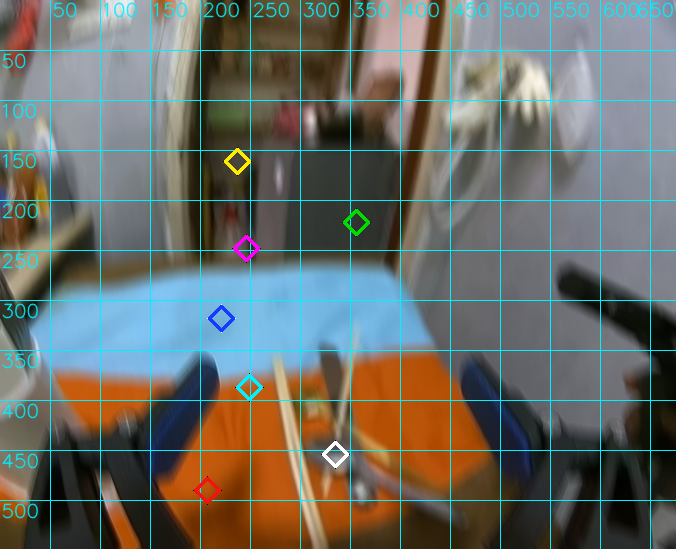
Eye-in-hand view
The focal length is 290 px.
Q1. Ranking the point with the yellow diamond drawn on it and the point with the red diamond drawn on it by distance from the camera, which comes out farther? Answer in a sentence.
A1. Between the point with the yellow diamond drawn on it and the point with the red diamond drawn on it, the object deeper in the scene is the point with the yellow diamond drawn on it.

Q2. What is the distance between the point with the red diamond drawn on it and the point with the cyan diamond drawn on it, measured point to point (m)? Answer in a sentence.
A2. The point with the cyan diamond drawn on it lies at a distance from the point with the red diamond drawn on it of about 0.104 meters.

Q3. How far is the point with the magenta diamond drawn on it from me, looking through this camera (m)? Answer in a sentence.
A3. The range from the camera to the point with the magenta diamond drawn on it is 1.703 meters.

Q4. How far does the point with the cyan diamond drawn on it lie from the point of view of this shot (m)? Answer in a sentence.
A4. As far as I can tell, the point with the cyan diamond drawn on it is 0.236 meters from the camera.

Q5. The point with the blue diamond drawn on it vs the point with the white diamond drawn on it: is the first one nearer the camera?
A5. Nope

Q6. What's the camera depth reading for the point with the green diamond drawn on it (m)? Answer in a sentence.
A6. The camera is separated from the point with the green diamond drawn on it by 1.261 meters.

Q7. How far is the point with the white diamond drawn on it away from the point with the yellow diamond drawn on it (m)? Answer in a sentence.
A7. As the crow flies, the point with the white diamond drawn on it to the point with the yellow diamond drawn on it is 1.889 meters.

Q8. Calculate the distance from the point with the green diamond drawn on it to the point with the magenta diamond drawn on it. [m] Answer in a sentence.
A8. A straight line from the point with the green diamond drawn on it to the point with the magenta diamond drawn on it would be 0.773 meters long.

